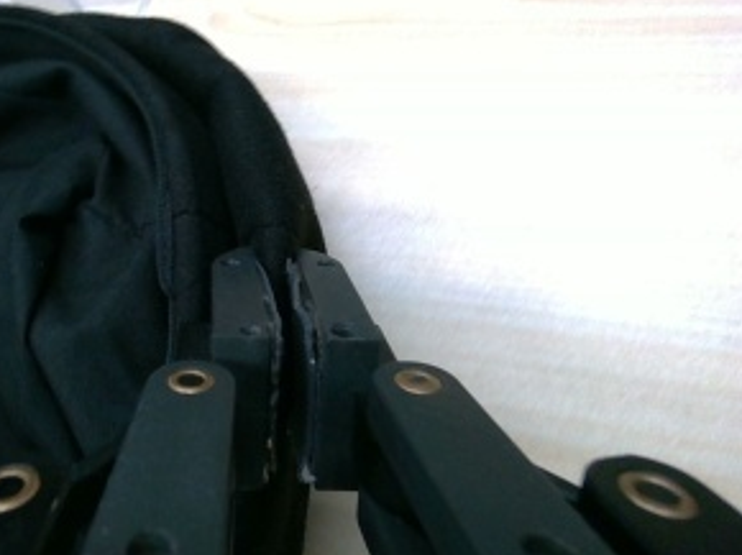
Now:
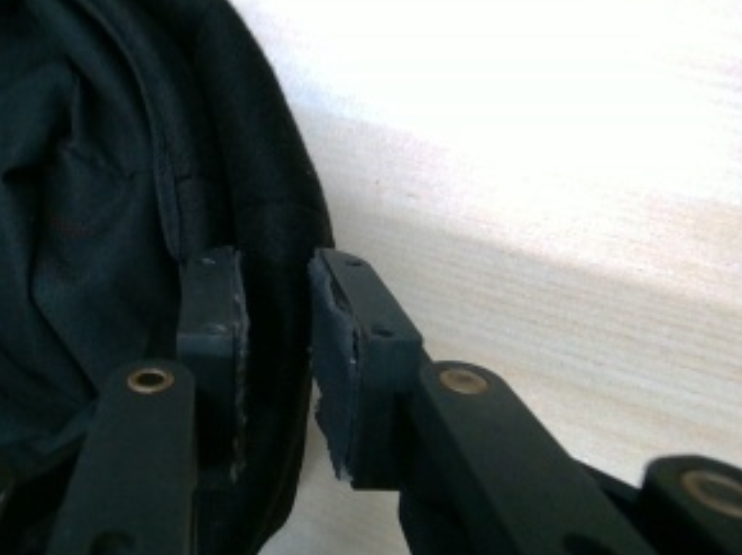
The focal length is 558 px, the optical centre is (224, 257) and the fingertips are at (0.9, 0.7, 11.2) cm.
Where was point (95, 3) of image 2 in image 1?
[122, 71]
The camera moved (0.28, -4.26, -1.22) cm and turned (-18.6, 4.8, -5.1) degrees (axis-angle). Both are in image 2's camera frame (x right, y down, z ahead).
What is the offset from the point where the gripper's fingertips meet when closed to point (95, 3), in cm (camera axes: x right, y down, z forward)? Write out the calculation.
In image 1: (122, 71)
Lens distortion: small
With the camera's turn undone = (122, 71) rotated by (18.6, -4.8, 5.1) degrees = (78, -184)
Disparity in y = -184 − 3 = -187 px
Pixels from centre = -184 − 257 = -441 px
Depth = (focal length × move down − pixels from centre × move ahead) / disparity = (558 × (-4.26) − (-441) × (-1.22)) / (-187) = (-2377.08 − 538.02) / (-187) = -2915.1 / (-187) = 15.6 cm
Right of the camera = (x − centre x) × depth / focal length = (95 − 224) × 15.6 / 558 = -3.6 cm
Down from the camera = (y − centre y) × depth / focal length = (3 − 257) × 15.6 / 558 = -7.1 cm
Offset = (right, down, depth) − fingertips = (-3.6, -7.1, 15.6) − (0.9, 0.7, 11.2) = (-4.5, -7.8, 4.4) cm
Is that point where the fingertips would close? no
